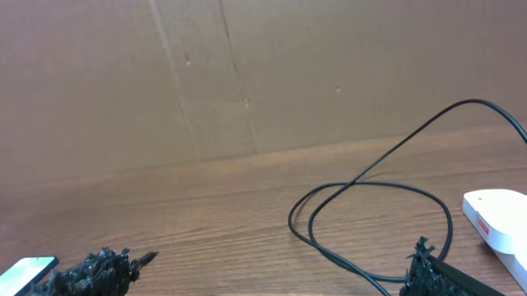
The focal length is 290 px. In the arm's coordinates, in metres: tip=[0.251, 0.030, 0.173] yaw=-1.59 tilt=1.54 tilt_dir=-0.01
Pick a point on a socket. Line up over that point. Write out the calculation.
Socket: at (514, 227)
Where the gripper would land: below the picture
Offset right in the picture: about 0.193 m
Offset up in the picture: about 0.135 m
Picture right, in the arm's axes = (cos(yaw), sin(yaw)) = (cos(-1.59), sin(-1.59)) = (-0.019, -1.000)
Picture up, in the arm's axes = (-sin(yaw), cos(yaw)) = (1.000, -0.019)
Move = offset right * picture right + offset up * picture up = 0.193 * (-0.019, -1.000) + 0.135 * (1.000, -0.019) = (0.131, -0.196) m
New position = tip + move = (0.251, 0.030) + (0.131, -0.196) = (0.382, -0.166) m
Length of the move = sqrt(0.131^2 + (-0.196)^2) = 0.236 m
Lined up before the move (within 0.02 m)? 0.236 >= 0.02, so no
